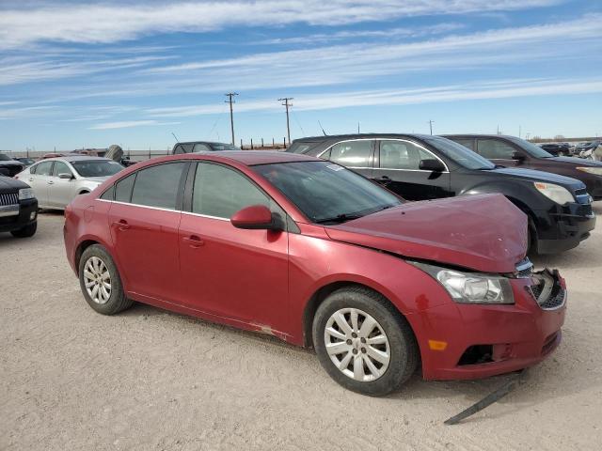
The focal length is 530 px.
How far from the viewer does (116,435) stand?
9.80 feet

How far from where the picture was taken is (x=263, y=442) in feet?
9.48

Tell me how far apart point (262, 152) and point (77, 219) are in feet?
6.49

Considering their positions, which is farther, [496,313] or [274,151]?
[274,151]

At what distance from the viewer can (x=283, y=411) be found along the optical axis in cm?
322

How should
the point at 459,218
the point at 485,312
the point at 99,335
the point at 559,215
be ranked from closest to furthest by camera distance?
the point at 485,312
the point at 459,218
the point at 99,335
the point at 559,215

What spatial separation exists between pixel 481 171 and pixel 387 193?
2.91 m

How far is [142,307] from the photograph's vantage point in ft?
17.3

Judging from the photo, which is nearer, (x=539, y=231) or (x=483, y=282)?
(x=483, y=282)

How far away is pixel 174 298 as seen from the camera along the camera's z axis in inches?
172

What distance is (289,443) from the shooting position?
2875 millimetres

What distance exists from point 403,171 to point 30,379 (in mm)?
5389

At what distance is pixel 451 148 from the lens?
301 inches

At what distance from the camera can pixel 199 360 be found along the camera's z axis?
3988 mm

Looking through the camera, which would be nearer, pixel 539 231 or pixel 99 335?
pixel 99 335

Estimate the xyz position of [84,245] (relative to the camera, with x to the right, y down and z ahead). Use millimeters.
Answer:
(-2115, 197, 5191)

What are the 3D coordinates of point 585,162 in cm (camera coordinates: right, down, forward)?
(581, -130, 1087)

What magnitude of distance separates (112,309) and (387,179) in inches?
168

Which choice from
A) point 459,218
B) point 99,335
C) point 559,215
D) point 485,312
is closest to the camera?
point 485,312

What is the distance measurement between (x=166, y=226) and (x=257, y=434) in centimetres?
199

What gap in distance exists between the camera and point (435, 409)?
126 inches

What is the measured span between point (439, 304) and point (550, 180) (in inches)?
176

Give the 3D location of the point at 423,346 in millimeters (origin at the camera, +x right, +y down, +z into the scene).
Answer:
(716, 705, 3105)
